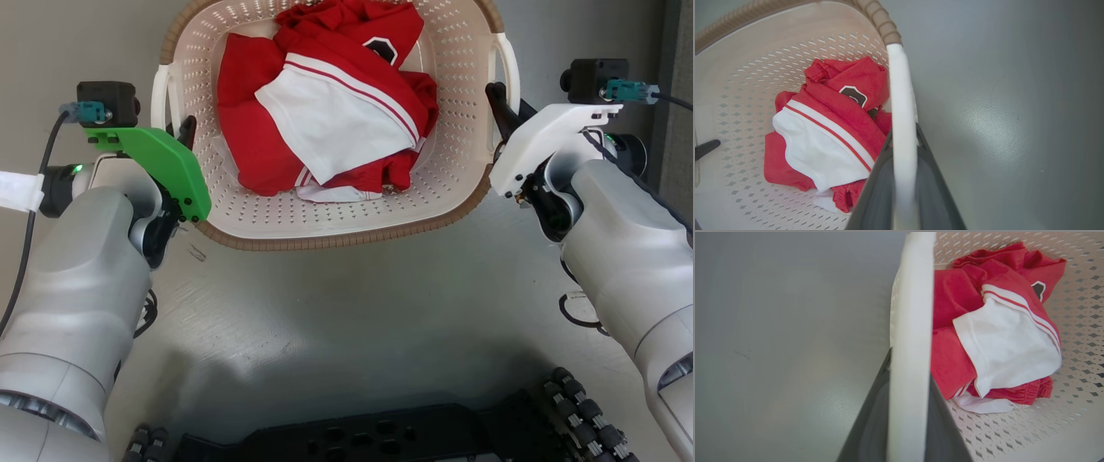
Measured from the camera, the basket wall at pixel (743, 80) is 7.8 in away.
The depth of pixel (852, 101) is 7.7 in.
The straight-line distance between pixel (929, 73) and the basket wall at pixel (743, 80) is 10.0 in.
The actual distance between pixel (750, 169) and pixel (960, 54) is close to 13.8 in.
